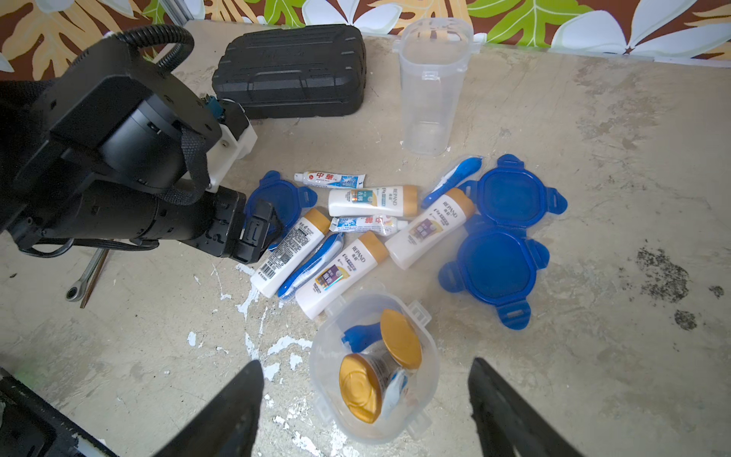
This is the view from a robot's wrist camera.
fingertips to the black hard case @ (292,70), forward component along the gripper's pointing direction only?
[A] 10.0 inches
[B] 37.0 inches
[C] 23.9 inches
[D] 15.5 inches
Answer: [D] 15.5 inches
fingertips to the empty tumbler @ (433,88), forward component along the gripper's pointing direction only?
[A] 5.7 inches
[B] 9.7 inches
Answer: [B] 9.7 inches
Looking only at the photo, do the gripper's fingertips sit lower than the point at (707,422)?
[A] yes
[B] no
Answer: [B] no
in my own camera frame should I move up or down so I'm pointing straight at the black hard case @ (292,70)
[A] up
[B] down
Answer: [A] up
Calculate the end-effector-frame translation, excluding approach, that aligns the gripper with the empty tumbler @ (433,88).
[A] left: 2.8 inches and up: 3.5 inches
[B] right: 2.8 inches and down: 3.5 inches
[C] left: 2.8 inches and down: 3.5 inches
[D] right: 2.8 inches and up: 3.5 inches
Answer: [D] right: 2.8 inches and up: 3.5 inches
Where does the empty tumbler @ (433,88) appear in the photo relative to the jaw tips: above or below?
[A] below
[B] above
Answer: [B] above
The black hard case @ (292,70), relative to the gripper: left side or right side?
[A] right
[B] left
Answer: [B] left
